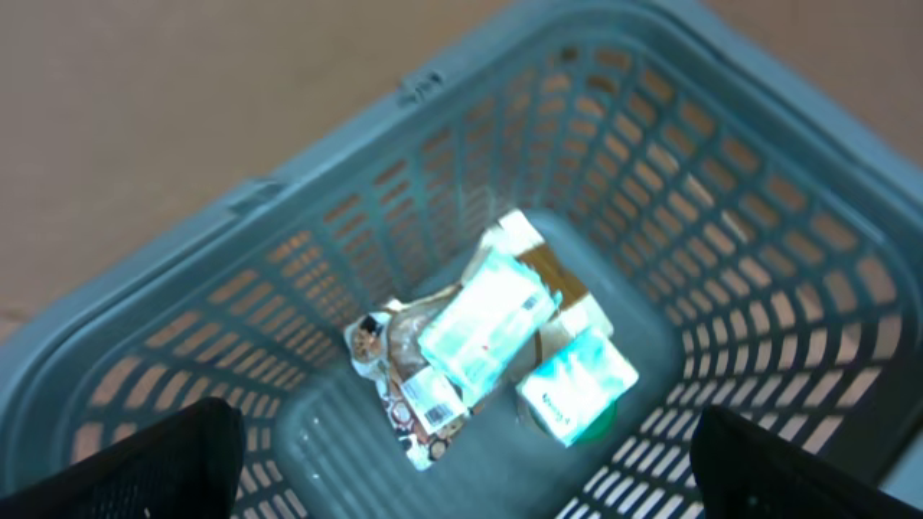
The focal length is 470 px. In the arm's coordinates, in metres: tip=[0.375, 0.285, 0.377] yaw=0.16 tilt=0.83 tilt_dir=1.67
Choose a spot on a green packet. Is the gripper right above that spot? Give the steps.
Green packet: at (472, 339)
Where the gripper would land: (434, 439)
Error right in the image: about 0.029 m
Error up in the image: about 0.079 m
Image right, in the arm's axes = (cos(yaw), sin(yaw)) = (cos(0.16), sin(0.16)) = (0.987, 0.159)
Image up, in the arm's axes = (-sin(yaw), cos(yaw)) = (-0.159, 0.987)
Move = error right * image right + error up * image up = 0.029 * (0.987, 0.159) + 0.079 * (-0.159, 0.987) = (0.016, 0.083) m
Target = tip + move = (0.375, 0.285) + (0.016, 0.083) = (0.391, 0.368) m
Length of the move = sqrt(0.016^2 + 0.083^2) = 0.085 m
Lined up (within 0.02 m)? 0.085 >= 0.02, so no
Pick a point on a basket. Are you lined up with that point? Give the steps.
Basket: at (723, 203)
Where the gripper would land: (434, 439)
Error right in the image: about 0.193 m
Error up in the image: about 0.154 m
Image right, in the arm's axes = (cos(yaw), sin(yaw)) = (cos(0.16), sin(0.16)) = (0.987, 0.159)
Image up, in the arm's axes = (-sin(yaw), cos(yaw)) = (-0.159, 0.987)
Move = error right * image right + error up * image up = 0.193 * (0.987, 0.159) + 0.154 * (-0.159, 0.987) = (0.166, 0.183) m
Target = tip + move = (0.375, 0.285) + (0.166, 0.183) = (0.541, 0.468) m
Length of the move = sqrt(0.166^2 + 0.183^2) = 0.247 m
Lined up (within 0.02 m)? 0.247 >= 0.02, so no
